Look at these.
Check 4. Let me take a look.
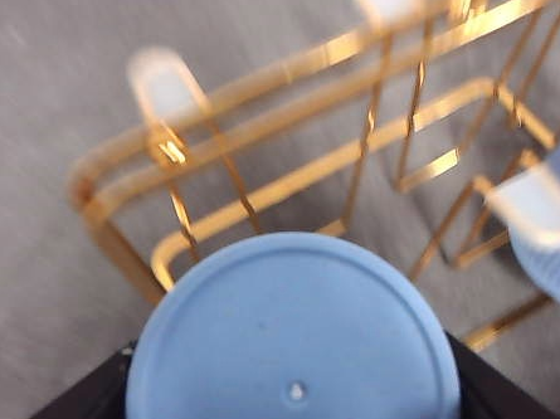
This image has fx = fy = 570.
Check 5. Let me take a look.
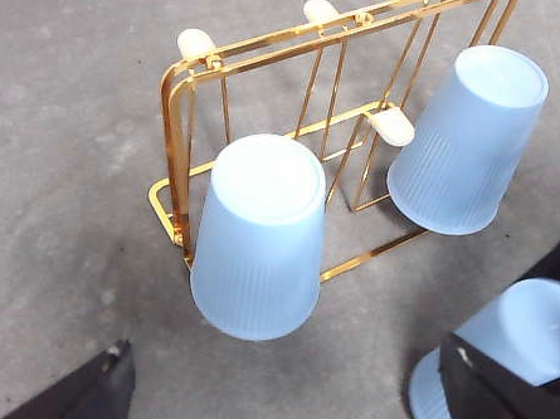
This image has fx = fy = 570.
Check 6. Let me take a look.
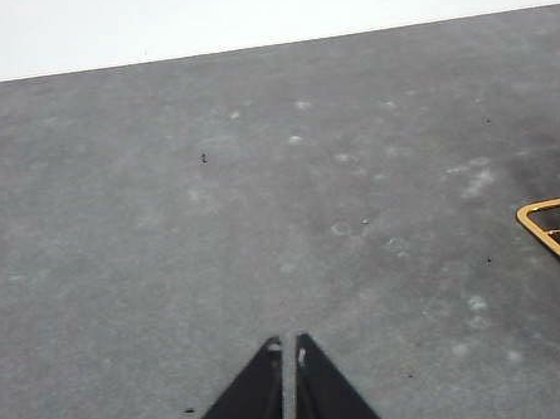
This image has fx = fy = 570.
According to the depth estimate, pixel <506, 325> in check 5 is 272 mm from the camera.
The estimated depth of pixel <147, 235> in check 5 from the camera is 426 mm.
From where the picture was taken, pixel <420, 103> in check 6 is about 512 mm away.
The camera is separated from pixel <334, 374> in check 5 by 388 mm.
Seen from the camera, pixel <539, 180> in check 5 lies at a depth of 500 mm.
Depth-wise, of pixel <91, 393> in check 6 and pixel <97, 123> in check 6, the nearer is pixel <91, 393> in check 6.
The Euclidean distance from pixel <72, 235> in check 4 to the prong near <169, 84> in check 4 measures 176 mm.
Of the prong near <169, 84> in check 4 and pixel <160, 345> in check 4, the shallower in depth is pixel <160, 345> in check 4.
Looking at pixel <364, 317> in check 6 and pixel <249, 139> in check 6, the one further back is pixel <249, 139> in check 6.
